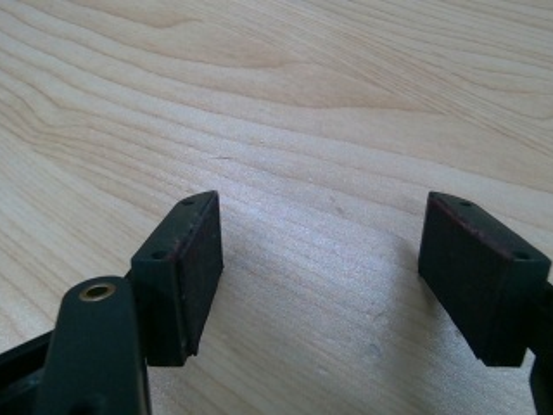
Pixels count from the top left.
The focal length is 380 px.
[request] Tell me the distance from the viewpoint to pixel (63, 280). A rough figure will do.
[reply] ~12 cm.
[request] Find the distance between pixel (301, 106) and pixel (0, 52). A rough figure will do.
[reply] ~13 cm.
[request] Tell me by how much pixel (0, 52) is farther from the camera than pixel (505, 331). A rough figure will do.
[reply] ~9 cm.
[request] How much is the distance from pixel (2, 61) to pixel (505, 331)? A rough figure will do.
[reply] ~20 cm.
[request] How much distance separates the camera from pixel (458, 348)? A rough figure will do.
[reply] ~10 cm.
